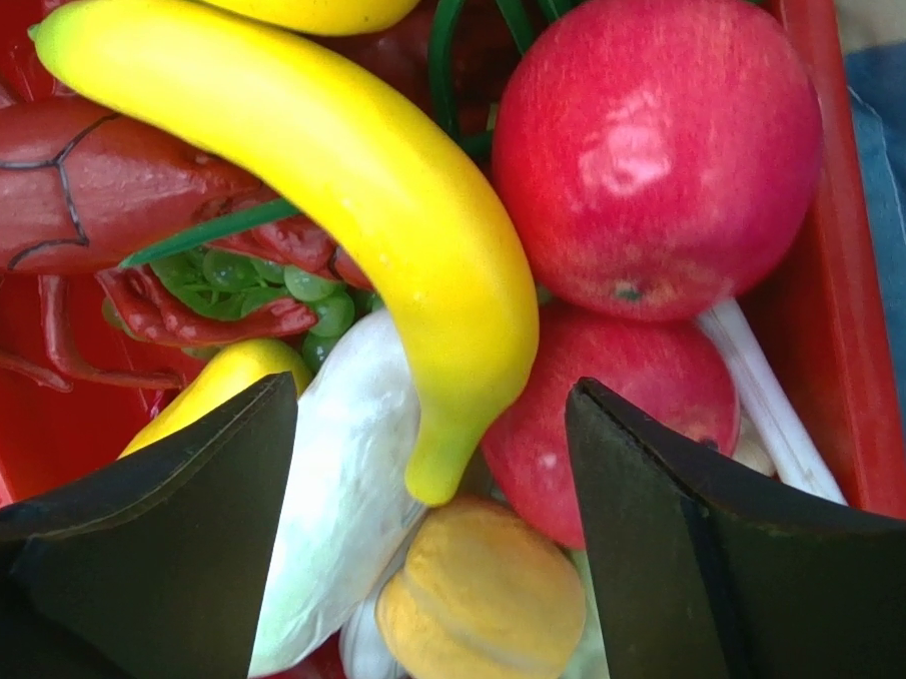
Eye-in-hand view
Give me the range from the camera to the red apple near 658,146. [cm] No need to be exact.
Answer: Maybe 14 centimetres.
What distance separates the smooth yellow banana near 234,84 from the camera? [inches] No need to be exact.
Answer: The depth is 6 inches.
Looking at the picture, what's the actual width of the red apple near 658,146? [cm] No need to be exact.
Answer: I'd say 7 centimetres.
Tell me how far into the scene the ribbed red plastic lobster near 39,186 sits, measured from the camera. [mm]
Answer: The ribbed red plastic lobster near 39,186 sits about 171 millimetres away.
